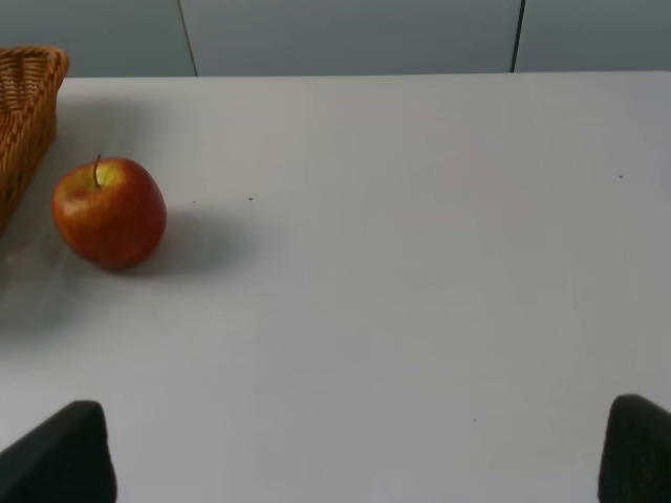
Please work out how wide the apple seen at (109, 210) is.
Best guess: 78mm.

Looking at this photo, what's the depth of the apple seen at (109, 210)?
Roughly 470mm from the viewpoint.

